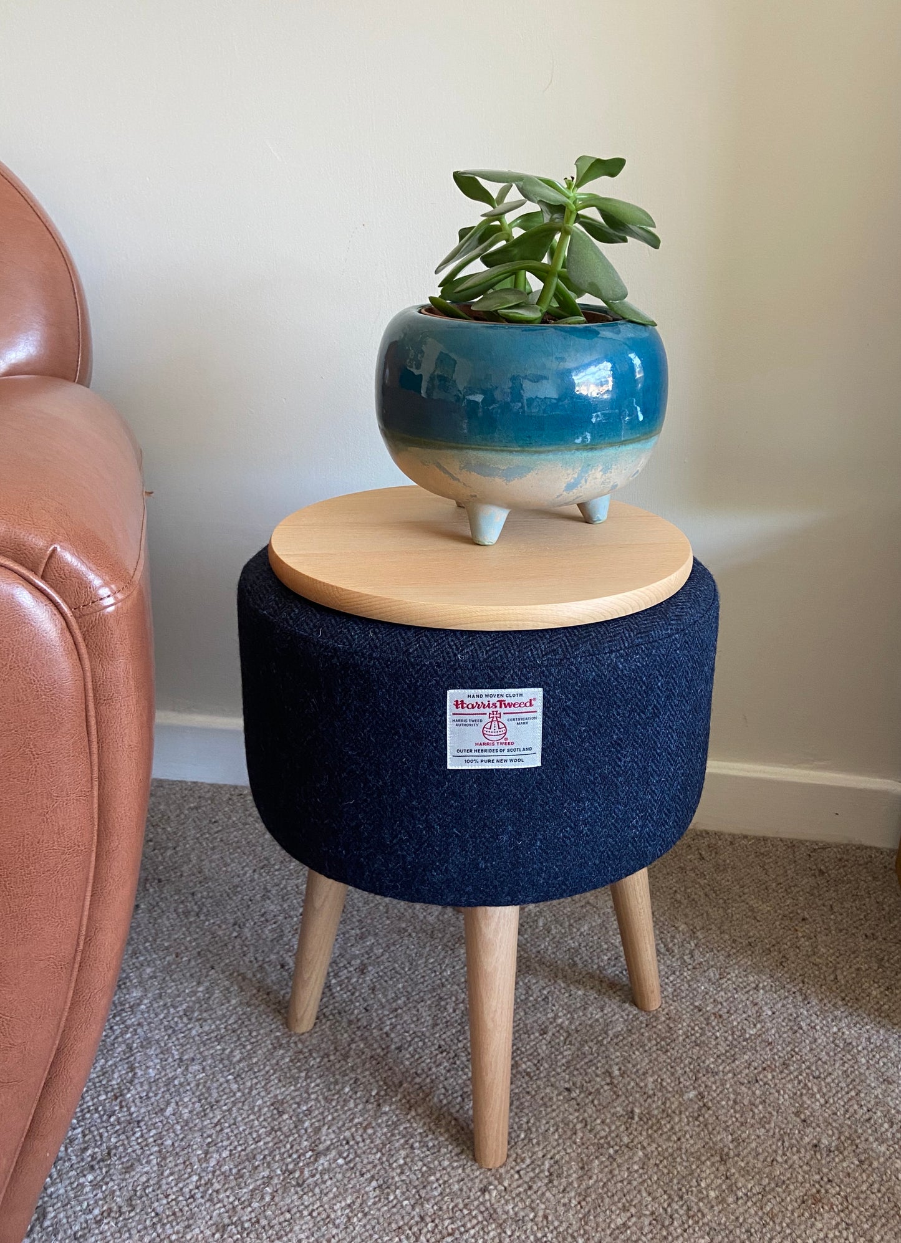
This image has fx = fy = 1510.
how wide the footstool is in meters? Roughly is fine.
0.32 m.
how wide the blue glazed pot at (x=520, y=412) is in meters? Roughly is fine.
0.20 m.
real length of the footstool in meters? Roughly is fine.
0.46 m.
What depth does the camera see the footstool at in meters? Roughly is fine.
1.01 m.
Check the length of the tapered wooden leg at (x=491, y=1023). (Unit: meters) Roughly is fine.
0.19 m.
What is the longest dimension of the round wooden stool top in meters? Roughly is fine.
0.30 m.
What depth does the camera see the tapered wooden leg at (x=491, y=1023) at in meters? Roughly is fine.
1.11 m.
